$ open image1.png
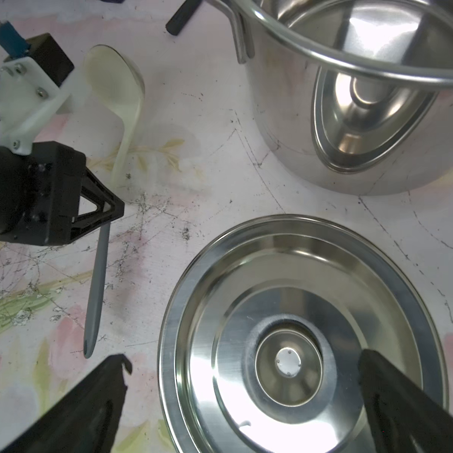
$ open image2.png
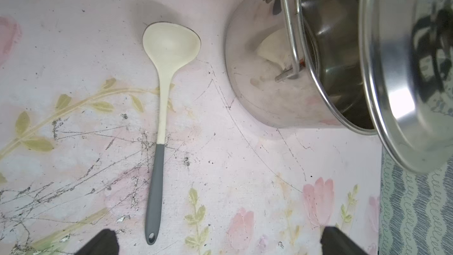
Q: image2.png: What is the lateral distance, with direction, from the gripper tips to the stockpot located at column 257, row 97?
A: 5.9 centimetres right.
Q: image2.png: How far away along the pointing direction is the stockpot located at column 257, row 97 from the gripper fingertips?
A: 24.2 centimetres or so.
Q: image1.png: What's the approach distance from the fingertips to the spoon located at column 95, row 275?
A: 15.8 centimetres.
